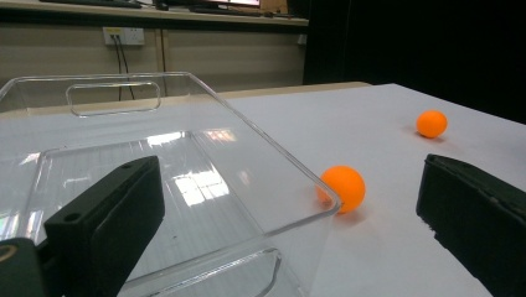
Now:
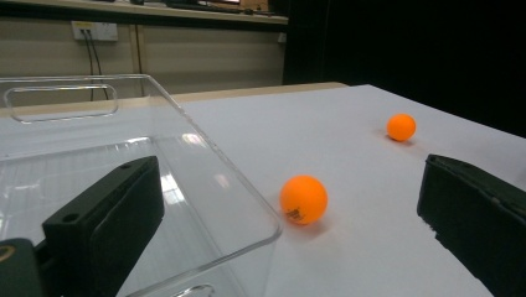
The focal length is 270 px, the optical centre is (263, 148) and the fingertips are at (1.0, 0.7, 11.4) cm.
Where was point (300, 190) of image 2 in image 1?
[339, 179]
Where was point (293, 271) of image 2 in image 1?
[335, 255]
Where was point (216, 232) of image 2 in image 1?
[260, 216]
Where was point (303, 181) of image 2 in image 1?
[341, 171]
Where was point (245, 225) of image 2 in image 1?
[295, 206]
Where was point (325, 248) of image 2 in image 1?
[363, 235]
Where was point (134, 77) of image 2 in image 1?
[175, 74]
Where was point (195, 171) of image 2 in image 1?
[239, 161]
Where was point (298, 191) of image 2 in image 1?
[337, 180]
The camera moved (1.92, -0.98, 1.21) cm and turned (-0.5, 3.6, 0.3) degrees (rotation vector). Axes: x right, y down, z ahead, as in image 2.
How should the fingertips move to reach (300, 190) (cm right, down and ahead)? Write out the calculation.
Match in image 1: (339, 179)
Lens distortion: small
With the camera's turn undone = (339, 179) rotated by (0.5, -3.6, -0.3) degrees = (321, 176)
Parallax in x = 321 − 300 = 21 px
Pixels from centre = 321 − 263 = 58 px
Depth = (focal length × move right − pixels from centre × move ahead) ÷ parallax = (270 × 1.92 − 58 × 1.21) ÷ 21 = (518.4 − 70.18) ÷ 21 = 448.22 ÷ 21 = 21.3 cm
Right of the camera = (x − centre x) × depth ÷ focal length = (300 − 263) × 21.3 ÷ 270 = 2.9 cm
Down from the camera = (y − centre y) × depth ÷ focal length = (190 − 148) × 21.3 ÷ 270 = 3.3 cm
From the fingertips = (right, down, depth) − fingertips = (2.9, 3.3, 21.3) − (1.0, 0.7, 11.4) = (1.9, 2.6, 9.9) cm
Would the fingertips close on that exact spot? no
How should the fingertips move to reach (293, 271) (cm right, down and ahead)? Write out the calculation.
Match in image 1: (335, 255)
Lens distortion: small
With the camera's turn undone = (335, 255) rotated by (0.5, -3.6, -0.3) degrees = (317, 250)
Parallax in x = 317 − 293 = 24 px
Pixels from centre = 317 − 263 = 54 px
Depth = (focal length × move right − pixels from centre × move ahead) ÷ parallax = (270 × 1.92 − 54 × 1.21) ÷ 24 = (518.4 − 65.34) ÷ 24 = 453.06 ÷ 24 = 18.9 cm
Right of the camera = (x − centre x) × depth ÷ focal length = (293 − 263) × 18.9 ÷ 270 = 2.1 cm
Down from the camera = (y − centre y) × depth ÷ focal length = (271 − 148) × 18.9 ÷ 270 = 8.6 cm
From the fingertips = (right, down, depth) − fingertips = (2.1, 8.6, 18.9) − (1.0, 0.7, 11.4) = (1.1, 7.9, 7.5) cm
Would the fingertips close on that exact spot? no
